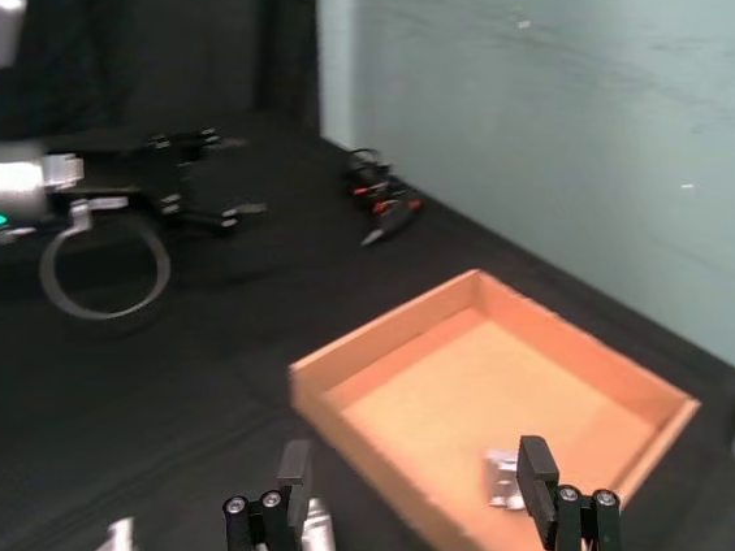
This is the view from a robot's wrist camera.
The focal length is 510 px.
<question>Verify: the surface at column 69, row 1 has smaller depth from the camera than the surface at column 699, row 95.</question>
<answer>No.</answer>
<question>Work out how far the surface at column 46, row 461 is from the camera's viewpoint. A rough figure will do.</question>
<answer>Around 317 mm.</answer>
<question>ok so the surface at column 392, row 328 and the surface at column 424, row 166, which one is further away from the camera in this shot</question>
<answer>The surface at column 424, row 166.</answer>
<question>Determine whether the surface at column 536, row 226 is positioned at a distance of less than 2000 mm from the camera.</question>
<answer>Yes.</answer>
